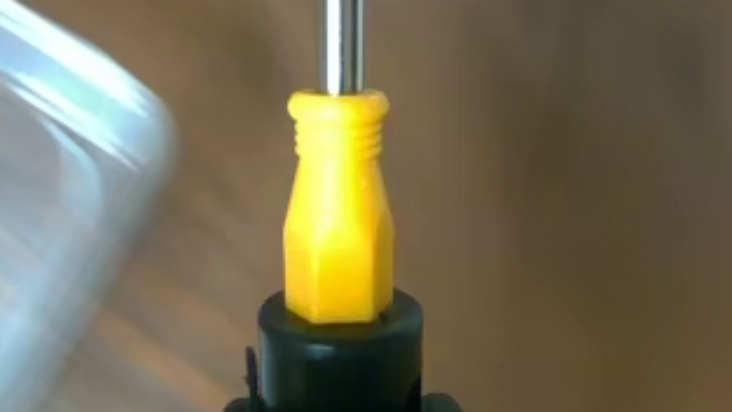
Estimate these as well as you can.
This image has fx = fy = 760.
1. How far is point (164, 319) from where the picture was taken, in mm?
329
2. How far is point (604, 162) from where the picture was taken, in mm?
389
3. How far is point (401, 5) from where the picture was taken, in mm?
370
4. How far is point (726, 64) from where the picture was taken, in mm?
412
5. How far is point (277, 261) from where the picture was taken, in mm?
344
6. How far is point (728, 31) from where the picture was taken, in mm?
414
